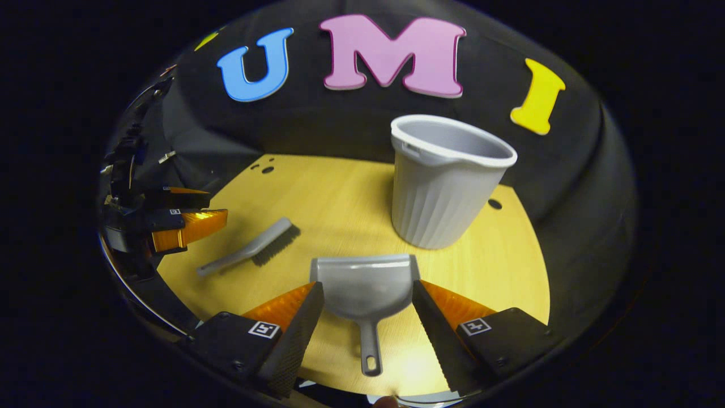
- Depth reading at the point at (237, 196)?
- 51.0 cm
- From where the camera sits, does the point at (400, 222) lie nearer than the point at (450, 320)? Yes or no?
- no
- If you stretched a string from the point at (398, 217) straight to the point at (386, 333), how long would it be?
- 25.4 cm
- How much farther than the point at (386, 333) is the point at (372, 205) from the camera?
- 24.4 cm
- If you measured straight from the point at (450, 320) to the point at (400, 222) with a ruler, what would you get?
- 27.7 cm
- What's the depth of the point at (398, 217) in this frame?
- 35.6 cm
